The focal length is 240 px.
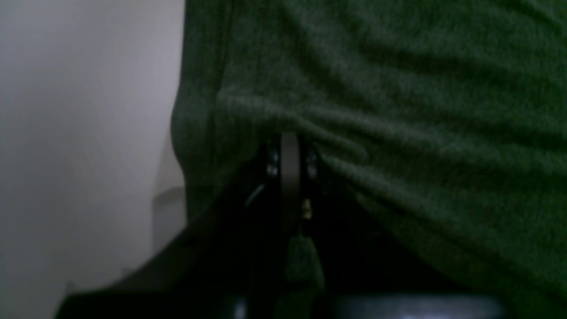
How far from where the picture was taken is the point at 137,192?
136 millimetres

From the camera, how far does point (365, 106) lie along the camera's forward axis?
0.461ft

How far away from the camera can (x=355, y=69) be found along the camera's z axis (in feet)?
0.46

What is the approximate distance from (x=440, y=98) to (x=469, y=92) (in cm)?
1.6

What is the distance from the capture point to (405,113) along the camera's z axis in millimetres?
140

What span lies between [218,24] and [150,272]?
0.14 meters

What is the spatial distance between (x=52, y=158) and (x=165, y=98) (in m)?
0.07

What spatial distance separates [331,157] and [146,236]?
4.48 inches

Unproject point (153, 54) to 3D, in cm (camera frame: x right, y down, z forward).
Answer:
(-7.7, -6.2, 13.7)

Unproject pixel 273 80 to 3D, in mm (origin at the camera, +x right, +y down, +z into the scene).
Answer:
(-9, -49, 145)

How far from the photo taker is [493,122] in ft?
0.44

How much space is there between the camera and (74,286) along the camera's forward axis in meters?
0.13

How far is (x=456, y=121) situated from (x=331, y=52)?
8.1cm

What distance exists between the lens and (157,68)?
0.14 metres

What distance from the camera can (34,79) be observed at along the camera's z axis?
0.437ft

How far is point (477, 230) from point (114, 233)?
0.20 metres

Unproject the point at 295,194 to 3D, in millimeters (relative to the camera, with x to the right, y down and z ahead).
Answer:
(3, 13, 99)

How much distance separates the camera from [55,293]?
0.434 feet
